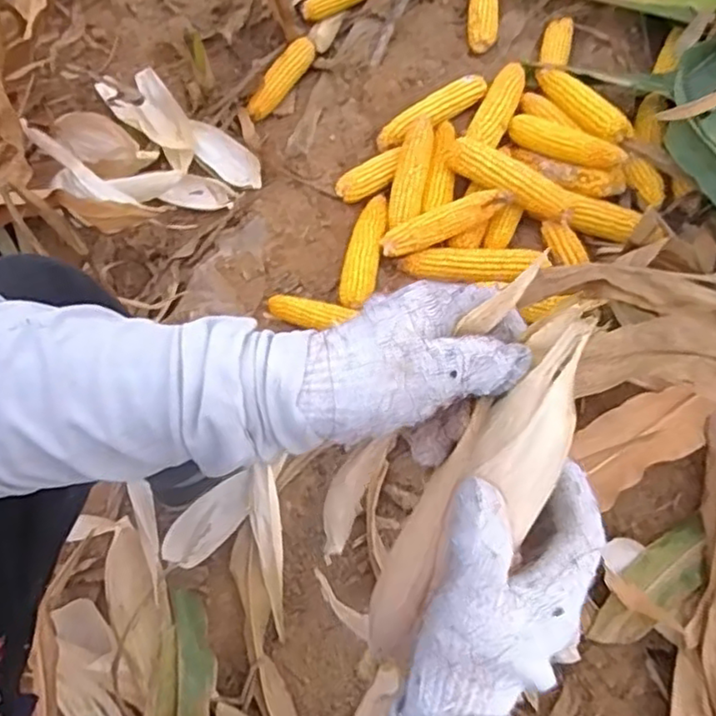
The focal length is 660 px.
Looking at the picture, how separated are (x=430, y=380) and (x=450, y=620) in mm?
122

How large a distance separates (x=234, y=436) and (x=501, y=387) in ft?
0.455

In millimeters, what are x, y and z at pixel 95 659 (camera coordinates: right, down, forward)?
(-291, 332, 730)

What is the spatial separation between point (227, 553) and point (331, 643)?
0.162 m

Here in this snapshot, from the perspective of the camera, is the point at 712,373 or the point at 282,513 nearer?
the point at 712,373

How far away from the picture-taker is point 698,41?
0.969 metres

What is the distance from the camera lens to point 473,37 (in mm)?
1099

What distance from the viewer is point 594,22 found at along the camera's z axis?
112.8 centimetres

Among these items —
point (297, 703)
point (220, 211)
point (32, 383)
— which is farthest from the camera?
point (220, 211)

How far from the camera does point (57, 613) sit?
0.759 m

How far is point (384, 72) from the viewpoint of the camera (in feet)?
3.525

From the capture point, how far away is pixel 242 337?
0.337m

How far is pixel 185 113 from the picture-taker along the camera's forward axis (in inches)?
42.89

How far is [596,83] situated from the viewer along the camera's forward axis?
105.1 centimetres

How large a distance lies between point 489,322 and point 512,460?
0.072 metres

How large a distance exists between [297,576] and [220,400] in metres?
0.559

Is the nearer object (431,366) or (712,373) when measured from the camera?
(431,366)

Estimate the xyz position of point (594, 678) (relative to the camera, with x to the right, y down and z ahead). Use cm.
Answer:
(27.2, 37.0, 79.4)

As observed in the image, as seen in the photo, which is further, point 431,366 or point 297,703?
point 297,703

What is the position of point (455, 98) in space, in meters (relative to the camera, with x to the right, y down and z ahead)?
(0.152, -0.410, 1.033)

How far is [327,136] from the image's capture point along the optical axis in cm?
105.6

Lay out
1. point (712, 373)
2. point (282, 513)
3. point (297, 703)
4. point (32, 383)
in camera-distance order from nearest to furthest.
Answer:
point (32, 383)
point (712, 373)
point (297, 703)
point (282, 513)

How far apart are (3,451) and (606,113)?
964 mm
